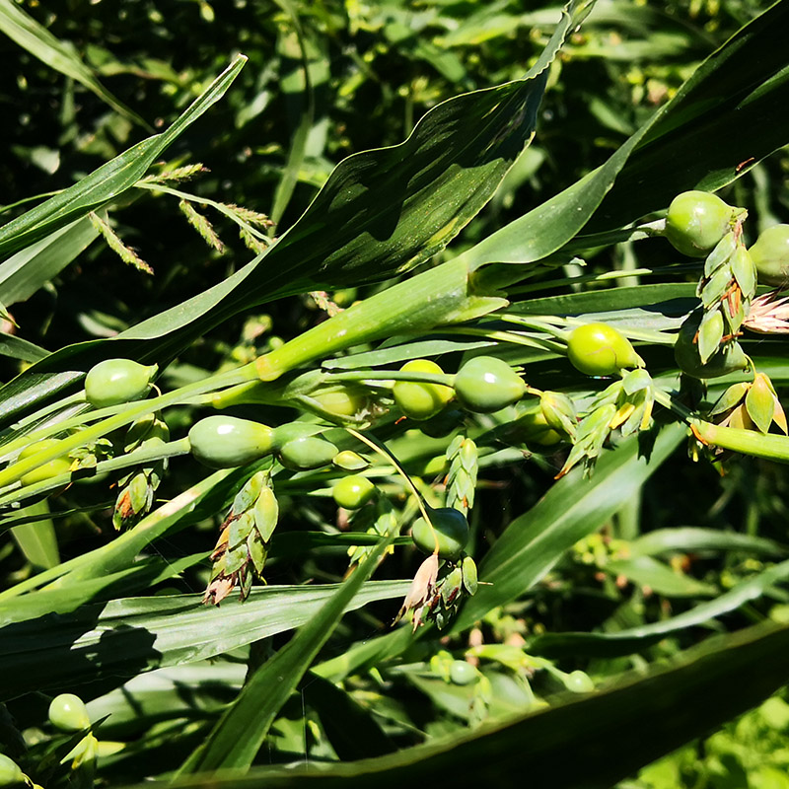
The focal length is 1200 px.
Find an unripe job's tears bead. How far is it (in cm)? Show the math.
Position in the image: (229, 441)
Endpoints: (189, 442), (272, 441)
Apparent span = √((272 − 189)² + (442 − 441)²) = 83 px
Real span ≈ 1.1 cm
Depth = focal length × real span ÷ apparent span = 1200 × 1.1 ÷ 83 = 15.9 cm
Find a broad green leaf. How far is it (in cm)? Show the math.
Position in the image: (278, 681)
Endpoints: (191, 773), (394, 533)
Apparent span = √((394 − 191)² + (773 − 533)²) = 314 px
Real span ≈ 4.2 cm
Depth = focal length × real span ÷ apparent span = 1200 × 4.2 ÷ 314 = 16.1 cm
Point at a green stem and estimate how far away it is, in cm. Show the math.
Position in the image: (393, 376)
Endpoints: (325, 375), (454, 378)
Apparent span = √((454 − 325)² + (378 − 375)²) = 129 px
Real span ≈ 1.7 cm
Depth = focal length × real span ÷ apparent span = 1200 × 1.7 ÷ 129 = 15.8 cm
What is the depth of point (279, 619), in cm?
19.9
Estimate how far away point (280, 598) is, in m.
0.203
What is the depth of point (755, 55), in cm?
16.5
